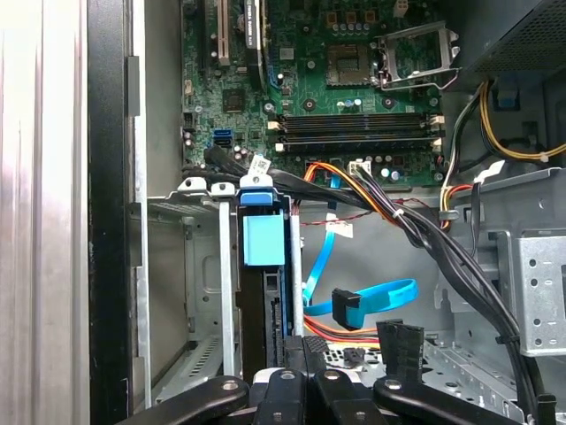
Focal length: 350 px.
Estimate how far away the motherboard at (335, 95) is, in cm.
33.8
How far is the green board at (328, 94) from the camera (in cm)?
33.5
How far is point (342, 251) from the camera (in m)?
0.348
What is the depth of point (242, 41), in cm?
33.9
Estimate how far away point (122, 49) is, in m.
0.177
